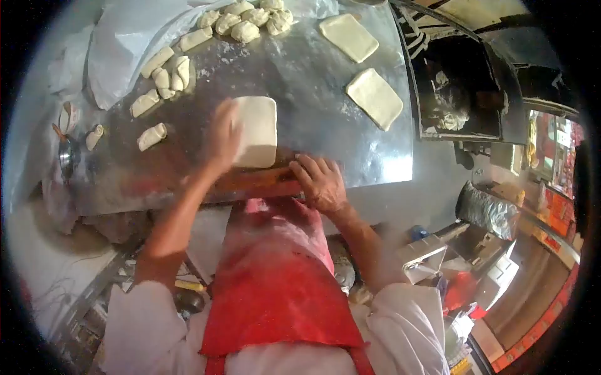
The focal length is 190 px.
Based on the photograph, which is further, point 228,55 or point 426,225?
point 426,225

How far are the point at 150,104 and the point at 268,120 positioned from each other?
340mm

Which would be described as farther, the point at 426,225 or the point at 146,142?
the point at 426,225

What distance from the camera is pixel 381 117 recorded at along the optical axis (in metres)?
0.45

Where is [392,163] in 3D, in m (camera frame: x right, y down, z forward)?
(0.276, -0.077, 0.496)

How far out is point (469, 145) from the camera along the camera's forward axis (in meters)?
1.17

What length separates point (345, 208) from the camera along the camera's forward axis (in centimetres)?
40.7

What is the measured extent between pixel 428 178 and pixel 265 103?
1.78 metres

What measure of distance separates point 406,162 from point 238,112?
1.578ft

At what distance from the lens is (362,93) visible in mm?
429

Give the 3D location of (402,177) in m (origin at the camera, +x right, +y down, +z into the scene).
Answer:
(0.318, -0.040, 0.513)

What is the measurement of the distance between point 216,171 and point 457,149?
1869mm

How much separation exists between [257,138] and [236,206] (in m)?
0.35

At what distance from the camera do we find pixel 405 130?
1.532 feet

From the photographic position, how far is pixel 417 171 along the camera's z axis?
152.1 cm

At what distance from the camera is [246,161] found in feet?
1.46

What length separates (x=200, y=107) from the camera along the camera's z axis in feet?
1.36

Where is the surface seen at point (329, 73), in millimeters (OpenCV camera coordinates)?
(83, -292, 412)

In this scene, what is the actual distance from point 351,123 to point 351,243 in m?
0.29

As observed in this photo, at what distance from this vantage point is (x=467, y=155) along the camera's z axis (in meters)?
1.23
